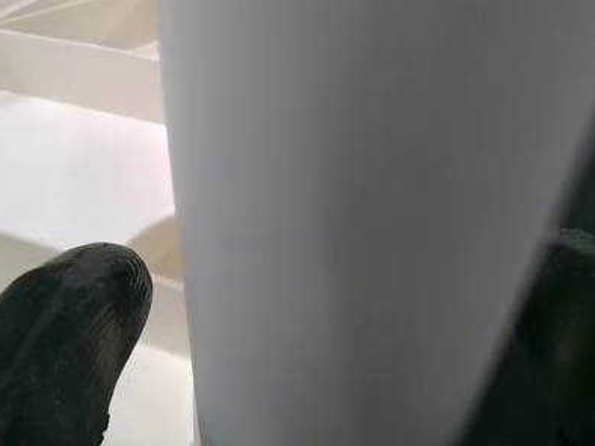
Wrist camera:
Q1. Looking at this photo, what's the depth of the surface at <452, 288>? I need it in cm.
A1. 6.5 cm

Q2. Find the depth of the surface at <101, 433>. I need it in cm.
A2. 7.6 cm

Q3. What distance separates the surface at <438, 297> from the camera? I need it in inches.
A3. 2.5 in

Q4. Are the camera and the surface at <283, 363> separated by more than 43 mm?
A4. yes

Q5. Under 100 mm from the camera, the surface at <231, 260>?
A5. yes

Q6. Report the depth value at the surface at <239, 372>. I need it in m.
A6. 0.073 m

